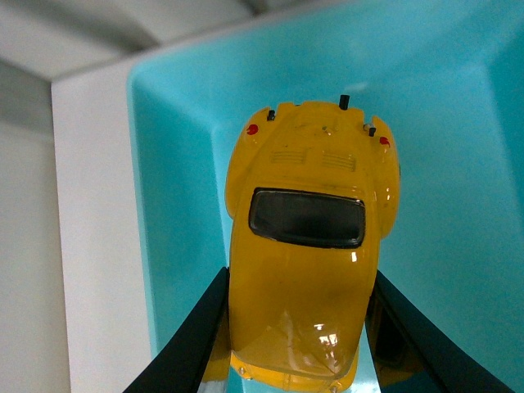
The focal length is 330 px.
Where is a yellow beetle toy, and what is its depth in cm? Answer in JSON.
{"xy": [304, 237], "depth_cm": 7.4}
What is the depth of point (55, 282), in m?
0.326
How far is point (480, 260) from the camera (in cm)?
22.8
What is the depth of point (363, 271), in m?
0.075
